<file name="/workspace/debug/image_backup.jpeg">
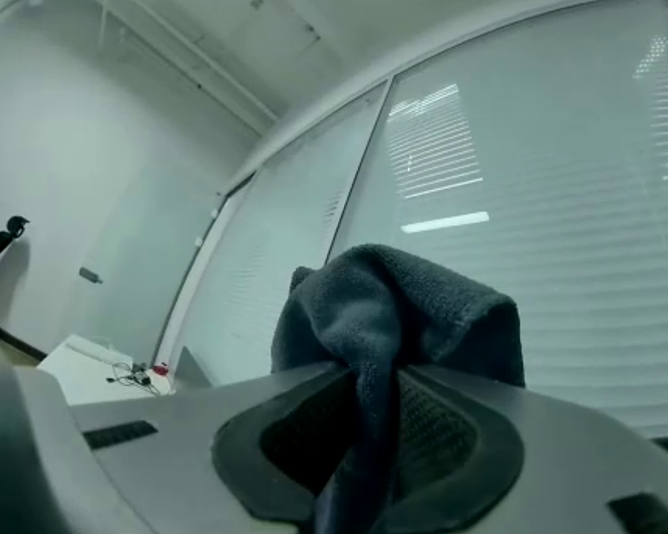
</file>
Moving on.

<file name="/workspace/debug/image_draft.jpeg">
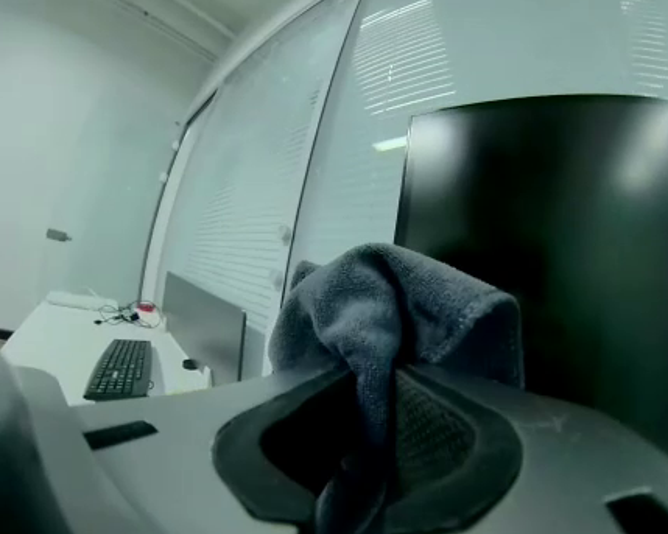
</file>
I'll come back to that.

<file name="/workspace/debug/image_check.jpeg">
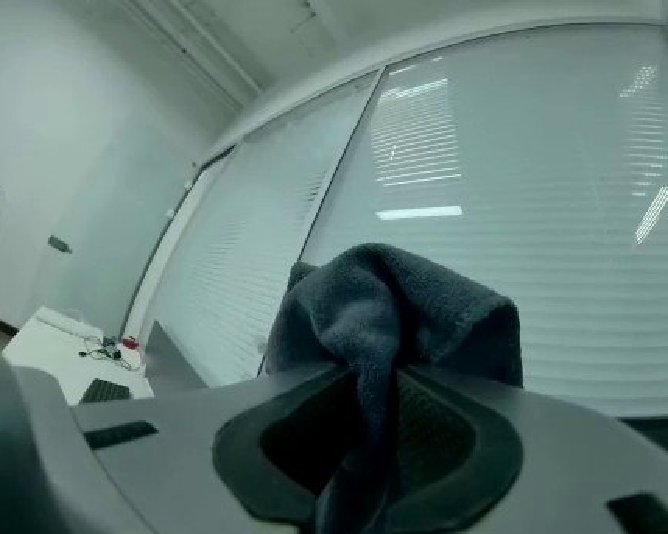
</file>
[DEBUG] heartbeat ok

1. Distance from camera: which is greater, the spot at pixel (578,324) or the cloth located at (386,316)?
Between the spot at pixel (578,324) and the cloth located at (386,316), the object deeper in the scene is the spot at pixel (578,324).
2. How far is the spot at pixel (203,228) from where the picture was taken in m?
By my estimate, the spot at pixel (203,228) is 1.27m from the camera.
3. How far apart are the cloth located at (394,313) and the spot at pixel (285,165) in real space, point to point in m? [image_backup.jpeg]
The vector from the cloth located at (394,313) to the spot at pixel (285,165) has a length of 1.42m.
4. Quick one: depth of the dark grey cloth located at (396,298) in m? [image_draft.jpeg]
The camera sees the dark grey cloth located at (396,298) at a depth of 0.10m.
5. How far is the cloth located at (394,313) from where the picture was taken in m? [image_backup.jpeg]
By my estimate, the cloth located at (394,313) is 0.10m from the camera.
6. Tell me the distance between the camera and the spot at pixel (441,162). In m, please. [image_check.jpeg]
The scene depth at the spot at pixel (441,162) is 0.47m.
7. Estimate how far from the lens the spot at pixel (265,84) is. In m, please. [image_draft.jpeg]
The range from the camera to the spot at pixel (265,84) is 0.86m.
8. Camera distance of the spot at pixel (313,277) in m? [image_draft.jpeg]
Along the camera's viewing axis, the spot at pixel (313,277) is 0.11m out.
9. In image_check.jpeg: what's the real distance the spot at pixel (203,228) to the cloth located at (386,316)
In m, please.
From the spot at pixel (203,228) to the cloth located at (386,316) it is 1.41m.
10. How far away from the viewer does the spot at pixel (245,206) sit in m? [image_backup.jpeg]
The picture puts the spot at pixel (245,206) at a depth of 1.57m.
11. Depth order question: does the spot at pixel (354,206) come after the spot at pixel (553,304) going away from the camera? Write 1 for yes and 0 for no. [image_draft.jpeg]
1
